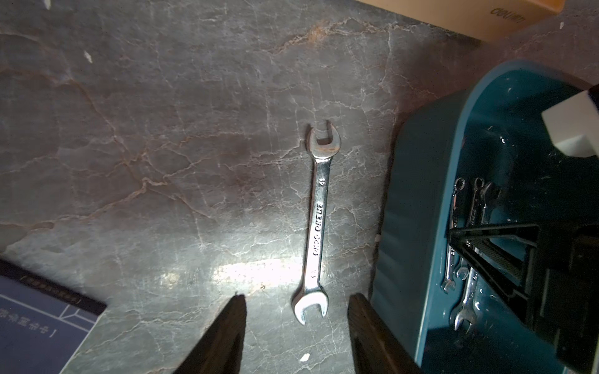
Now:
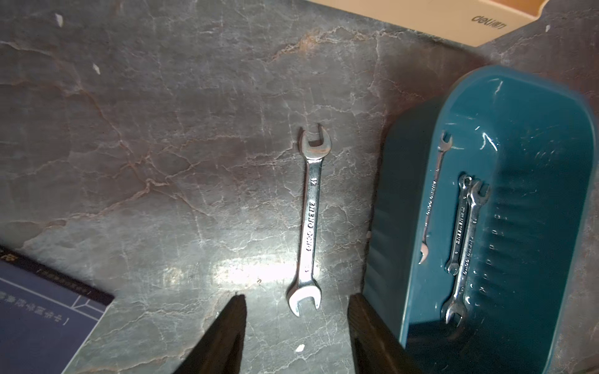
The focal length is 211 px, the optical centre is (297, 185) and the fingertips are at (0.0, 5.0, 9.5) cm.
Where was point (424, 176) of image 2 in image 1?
[446, 175]
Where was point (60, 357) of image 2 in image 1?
[47, 371]
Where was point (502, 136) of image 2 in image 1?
[514, 136]
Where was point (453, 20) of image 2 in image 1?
[470, 13]
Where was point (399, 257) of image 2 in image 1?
[413, 261]
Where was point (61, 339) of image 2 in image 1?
[48, 352]
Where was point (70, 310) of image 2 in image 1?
[57, 320]
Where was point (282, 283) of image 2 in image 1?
[287, 289]
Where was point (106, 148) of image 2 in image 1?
[98, 144]
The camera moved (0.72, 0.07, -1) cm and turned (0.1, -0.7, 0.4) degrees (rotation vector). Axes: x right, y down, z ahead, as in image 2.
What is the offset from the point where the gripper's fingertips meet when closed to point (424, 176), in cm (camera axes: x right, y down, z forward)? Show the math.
In image 1: (446, 175)
Lens distortion: small
With the camera's turn undone = (446, 175) rotated by (-0.1, 0.7, -0.4) degrees = (450, 174)
Parallax in x = 450 - 424 = 26 px
Pixels from centre = 450 - 297 = 153 px
Depth = (focal length * move right - pixels from centre * move ahead) / parallax = (211 * 0.72 - 153 * (-1)) / 26 = (151.92 - (-153)) / 26 = 304.92 / 26 = 11.7 cm
Right of the camera = (x - centre x) * depth / focal length = (424 - 297) * 11.7 / 211 = 7.0 cm
Down from the camera = (y - centre y) * depth / focal length = (176 - 185) * 11.7 / 211 = -0.5 cm
From the fingertips = (right, down, depth) - fingertips = (7.0, -0.5, 11.7) - (0.0, 5.0, 9.5) = (7.0, -5.5, 2.2) cm
Between the fingers? no
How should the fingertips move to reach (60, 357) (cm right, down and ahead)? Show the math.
In image 1: (47, 371)
Lens distortion: small
With the camera's turn undone = (47, 371) rotated by (-0.1, 0.7, -0.4) degrees = (54, 371)
Parallax in y = 371 - 357 = 14 px
Pixels from centre = 371 - 185 = 186 px
Depth = (focal length * move down - pixels from centre * move ahead) / parallax = (211 * 0.07 - 186 * (-1)) / 14 = (14.77 - (-186)) / 14 = 200.77 / 14 = 14.3 cm
Right of the camera ≈ -16.2 cm
Down from the camera ≈ 11.0 cm
From the fingertips = (right, down, depth) - fingertips = (-16.2, 11.0, 14.3) - (0.0, 5.0, 9.5) = (-16.2, 6.0, 4.8) cm
Between the fingers? no
